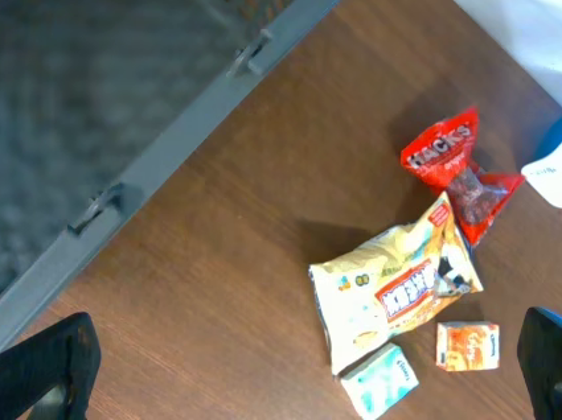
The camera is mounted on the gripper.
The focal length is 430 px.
If this photo were flipped top-to-bottom, on which side of centre would the red snack packet located at (435, 156) be: left or right?
(A) left
(B) right
B
Suppose the image were accidentally flipped left-to-right. On which side of centre would the basket located at (80, 52) then be, left or right?
(A) right
(B) left
A
